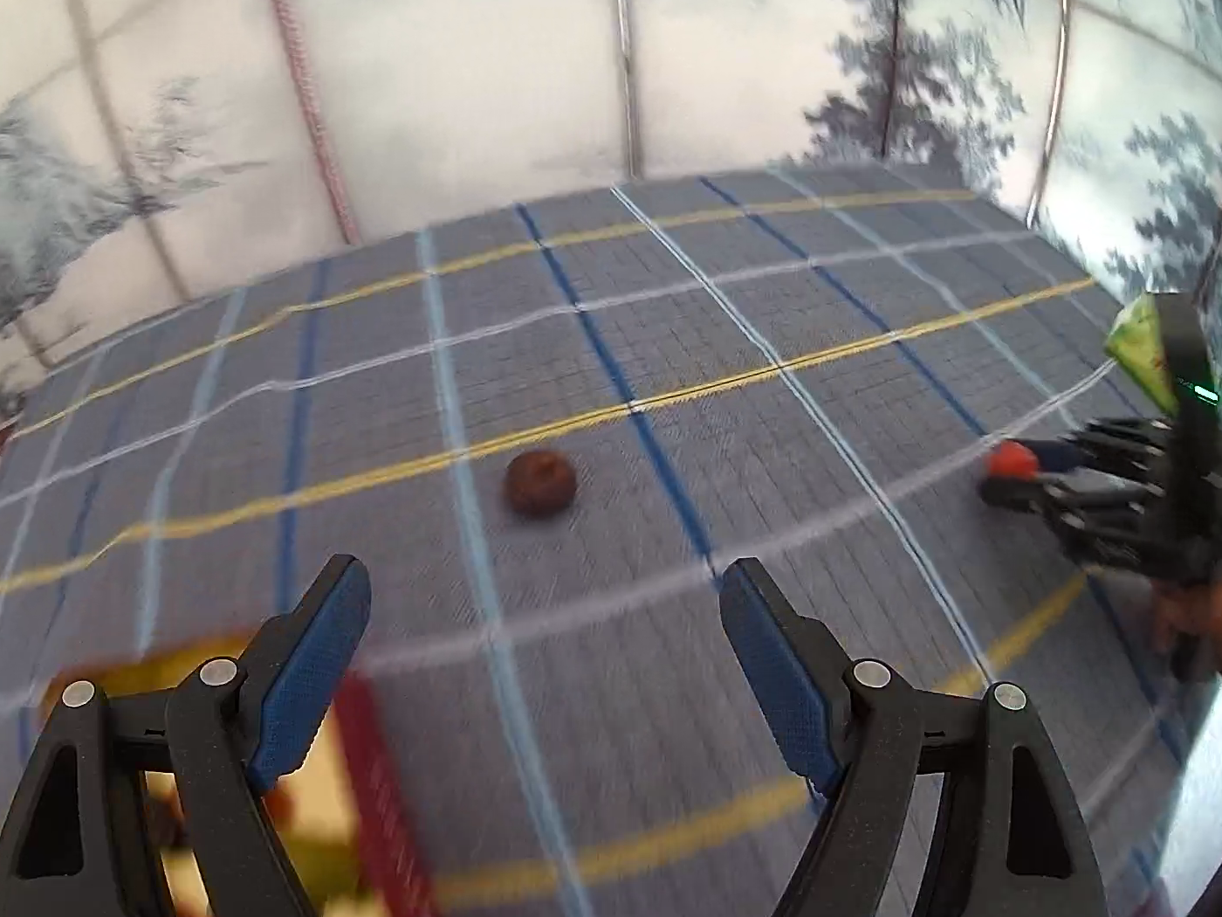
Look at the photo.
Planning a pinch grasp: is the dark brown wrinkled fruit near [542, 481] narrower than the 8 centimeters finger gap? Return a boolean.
true
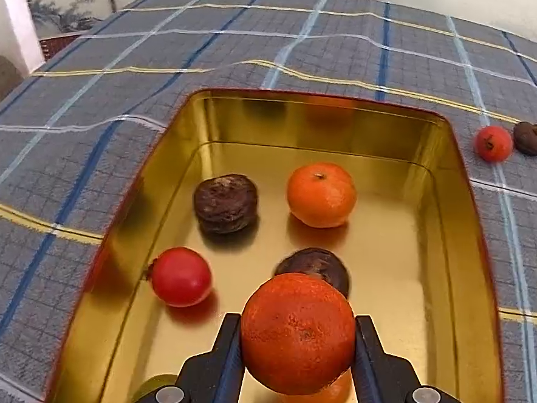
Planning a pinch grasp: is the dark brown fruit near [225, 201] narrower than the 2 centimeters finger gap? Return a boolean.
false
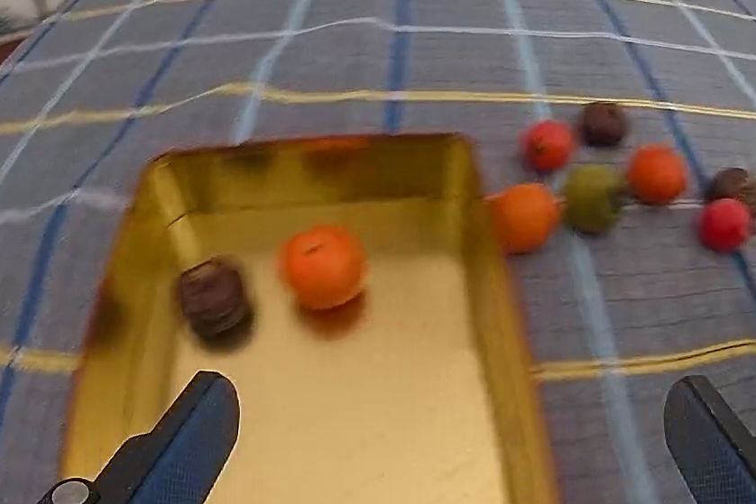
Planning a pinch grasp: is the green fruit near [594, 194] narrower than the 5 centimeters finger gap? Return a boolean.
true
